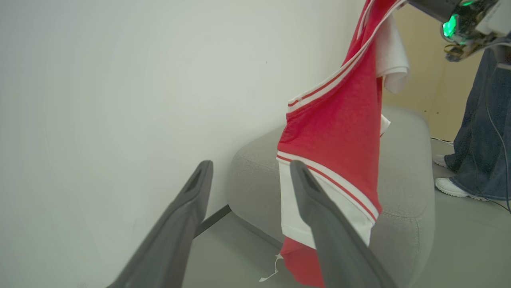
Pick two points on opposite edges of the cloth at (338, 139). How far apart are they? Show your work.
True size ≈ 11.0 cm
Opposite edges: (285, 129), (379, 147)
Size in the image = sqrt((379 - 285)^2 + (147 - 129)^2) = 96 px
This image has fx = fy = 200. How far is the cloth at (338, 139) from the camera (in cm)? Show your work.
Distance = focal length * true size / size in the image = 200 * 11.0 / 96 = 22.9 cm
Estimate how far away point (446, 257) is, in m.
0.613
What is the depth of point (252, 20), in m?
0.639
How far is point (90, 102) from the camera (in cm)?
38.4
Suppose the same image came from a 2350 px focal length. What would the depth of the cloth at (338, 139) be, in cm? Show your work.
Distance = focal length * true size / size in the image = 2350 * 11.0 / 96 = 269.3 cm
